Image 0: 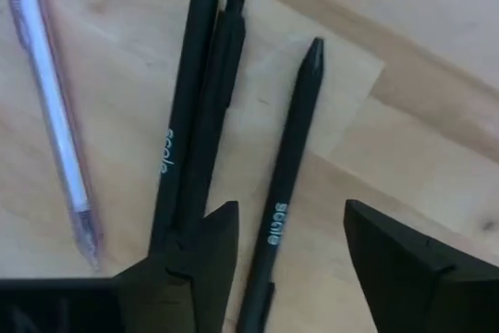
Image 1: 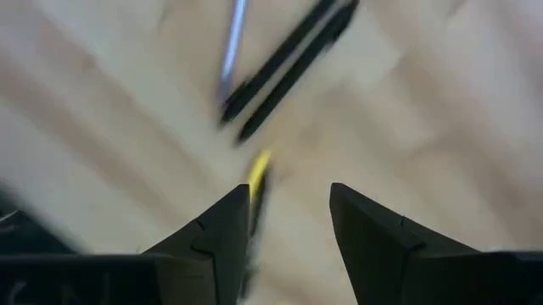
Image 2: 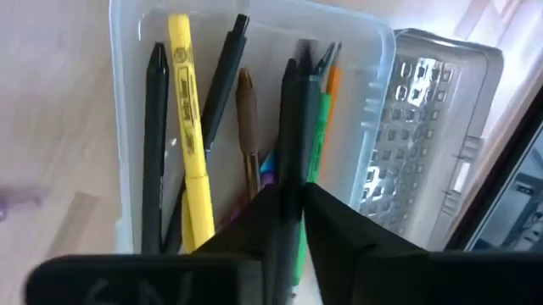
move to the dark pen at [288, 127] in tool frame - 3 mm left, then 27 mm up, then 8 mm forward
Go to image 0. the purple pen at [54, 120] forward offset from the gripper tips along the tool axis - 21 mm
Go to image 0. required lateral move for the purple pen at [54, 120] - Left
